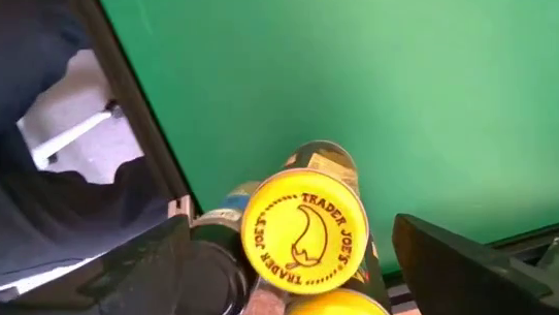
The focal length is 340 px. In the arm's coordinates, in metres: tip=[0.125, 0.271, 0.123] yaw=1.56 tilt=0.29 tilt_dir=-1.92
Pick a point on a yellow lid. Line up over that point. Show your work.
Yellow lid: pixel (304, 221)
Spot straight below the gripper: (307, 206)
Error right in the image ≈ -0.001 m
Error up in the image ≈ -0.007 m
Image right, in the arm's axes = (cos(yaw), sin(yaw)) = (cos(1.56), sin(1.56)) = (0.011, 1.000)
Image up, in the arm's axes = (-sin(yaw), cos(yaw)) = (-1.000, 0.011)
Move = error right × image right + error up × image up = -0.001 × (0.011, 1.000) + (-0.007) × (-1.000, 0.011) = (0.007, -0.001) m
Target = tip + move = (0.125, 0.271) + (0.007, -0.001) = (0.132, 0.270) m
Distance to move = √(0.007² + (-0.001)²) = 0.007 m
Lined up before moving (within 0.02 m)? 0.007 < 0.02, so yes
